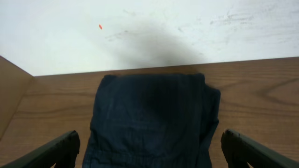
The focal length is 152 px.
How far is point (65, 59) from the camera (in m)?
0.448
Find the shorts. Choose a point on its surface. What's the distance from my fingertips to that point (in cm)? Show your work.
Where the fingertips would meet: at (149, 137), depth ~ 9.5 cm
Shorts: at (154, 122), depth ~ 33.6 cm
Forward = object depth - fingertip depth = 33.6 - 9.5 = 24.1 cm
Right of the fingertips ~ 0.9 cm
Down from the fingertips ~ 5.0 cm
Straight-line distance = sqrt(forward**2 + right**2 + down**2) = sqrt(24.1**2 + 0.9**2 + 5.0**2) = 24.6 cm
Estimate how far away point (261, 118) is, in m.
0.342
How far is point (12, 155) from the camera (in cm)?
40.5
